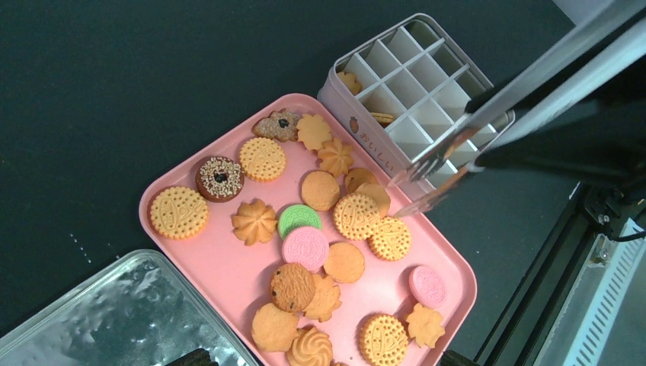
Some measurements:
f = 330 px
### Find the real distance, not the image one, between the surface at (624, 194) and the surface at (317, 65).
1: 101.5 centimetres 2: 48.3 centimetres
2

### Seen from the camera, which is farther off, the surface at (624, 194) or the surface at (63, 136)?
1: the surface at (624, 194) 2: the surface at (63, 136)
1

### From the camera, how far is the surface at (624, 56)?
1: 26.7 centimetres 2: 3.2 centimetres 3: 6.5 centimetres 4: 13.1 centimetres
4

### What's the range from the camera to the surface at (126, 62)?
1: 63.2 centimetres 2: 33.3 centimetres
2

### Say which is nearer to the lens: the surface at (134, 174) or the surface at (317, 65).
1: the surface at (317, 65) 2: the surface at (134, 174)
2

### Check: the surface at (175, 238) nearer than 13 centimetres to camera?
1: No 2: Yes
1

